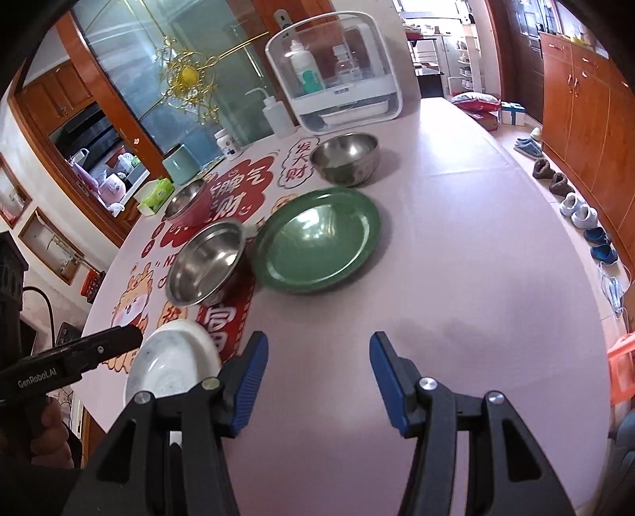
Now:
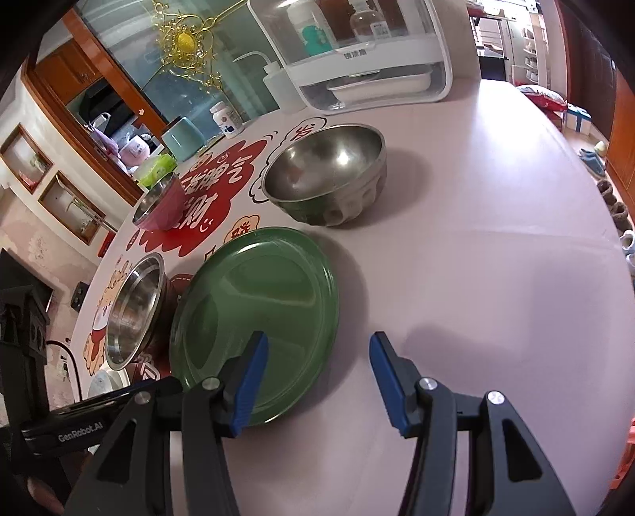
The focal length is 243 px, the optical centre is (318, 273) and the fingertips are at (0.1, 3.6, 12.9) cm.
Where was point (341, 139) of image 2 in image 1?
[352, 140]
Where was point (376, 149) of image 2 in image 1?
[373, 144]
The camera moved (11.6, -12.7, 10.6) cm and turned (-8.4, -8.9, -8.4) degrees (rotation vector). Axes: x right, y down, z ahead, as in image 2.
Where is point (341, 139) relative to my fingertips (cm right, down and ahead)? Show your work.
Match in image 1: (352, 140)
Lens distortion: too large to triangulate
Depth: about 20.3 cm
Right of the camera: about 2.1 cm
Down from the camera: about -12.5 cm
Offset = (right, down, depth) - fingertips = (2.1, -12.5, 20.3) - (0.1, 3.6, 12.9) = (2.0, -16.1, 7.4) cm
Is that point where the fingertips would close? no
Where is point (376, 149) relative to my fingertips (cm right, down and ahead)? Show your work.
Match in image 1: (373, 144)
Lens distortion: too large to triangulate
Depth: about 18.1 cm
Right of the camera: about 4.9 cm
Down from the camera: about -10.4 cm
Offset = (right, down, depth) - fingertips = (4.9, -10.4, 18.1) - (0.1, 3.6, 12.9) = (4.8, -14.0, 5.2) cm
Is that point where the fingertips would close? no
